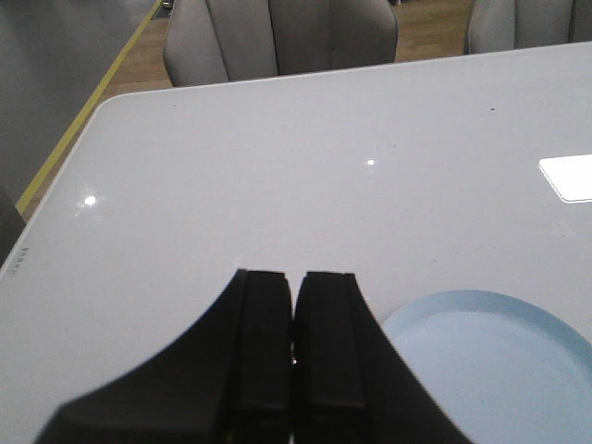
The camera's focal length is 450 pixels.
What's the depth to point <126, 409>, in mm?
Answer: 62 millimetres
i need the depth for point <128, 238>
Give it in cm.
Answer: 52.7 centimetres
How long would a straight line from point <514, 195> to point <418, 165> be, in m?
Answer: 0.116 metres
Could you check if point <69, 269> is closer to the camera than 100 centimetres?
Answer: Yes
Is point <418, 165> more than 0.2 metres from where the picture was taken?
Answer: Yes
